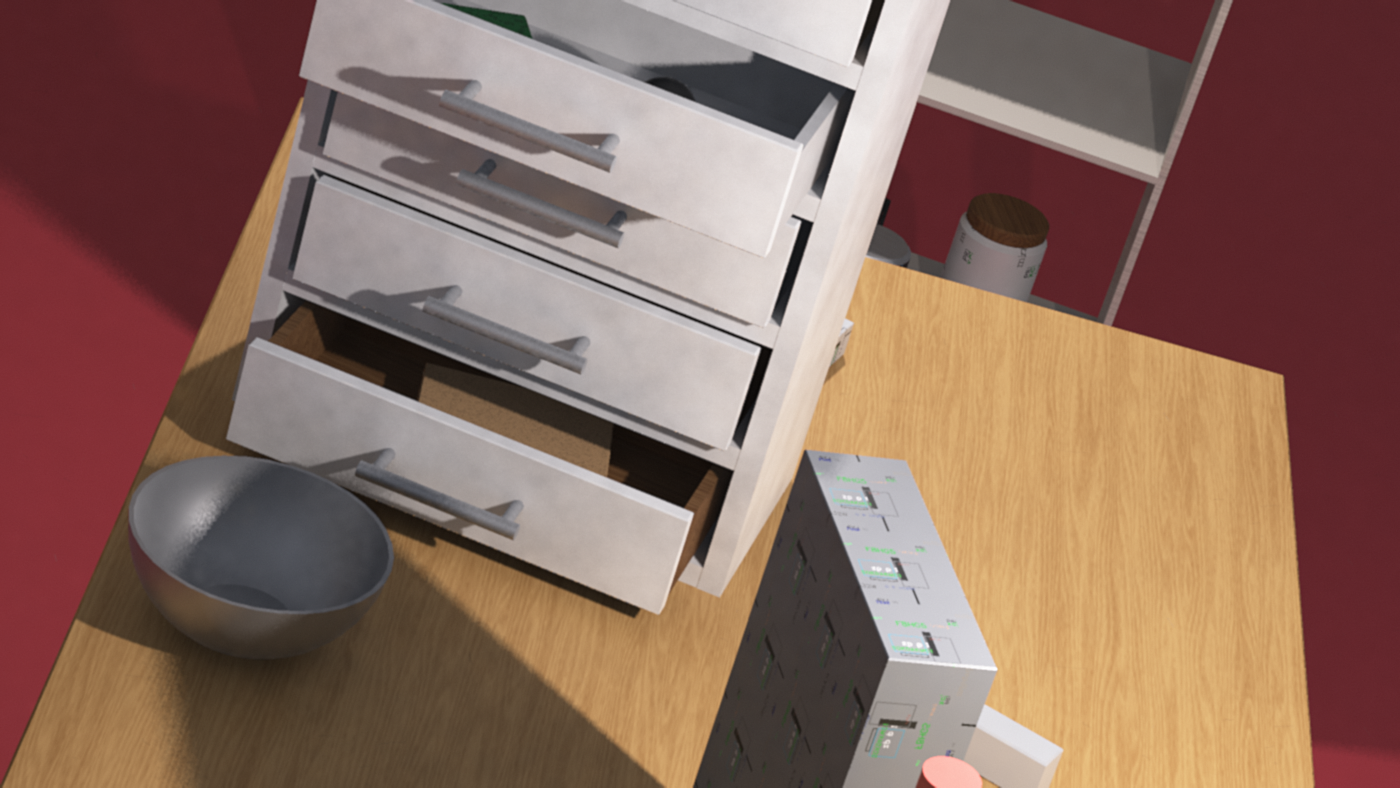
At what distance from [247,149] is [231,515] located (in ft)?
6.011

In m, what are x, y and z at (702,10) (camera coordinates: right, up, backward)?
(0.002, 0.233, -2.316)

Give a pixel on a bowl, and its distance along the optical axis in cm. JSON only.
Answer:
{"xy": [256, 554], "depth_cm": 238.4}

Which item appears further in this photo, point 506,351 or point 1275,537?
point 1275,537

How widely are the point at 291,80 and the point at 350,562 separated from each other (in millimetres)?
2035

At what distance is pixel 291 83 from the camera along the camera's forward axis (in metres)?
4.327

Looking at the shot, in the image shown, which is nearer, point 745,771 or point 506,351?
point 745,771

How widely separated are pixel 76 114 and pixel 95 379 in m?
0.528

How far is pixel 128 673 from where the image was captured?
2272 millimetres

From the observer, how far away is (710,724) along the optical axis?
238.4cm

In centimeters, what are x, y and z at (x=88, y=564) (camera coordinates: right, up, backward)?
(-55.2, -15.4, -344.3)

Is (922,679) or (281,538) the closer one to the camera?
(922,679)

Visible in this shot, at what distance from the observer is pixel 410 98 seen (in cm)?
229.8

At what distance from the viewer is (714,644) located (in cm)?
246.0

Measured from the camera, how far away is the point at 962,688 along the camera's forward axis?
1968 millimetres

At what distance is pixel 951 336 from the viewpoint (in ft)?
9.493

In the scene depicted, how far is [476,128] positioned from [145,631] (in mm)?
365

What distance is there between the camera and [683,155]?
2260mm
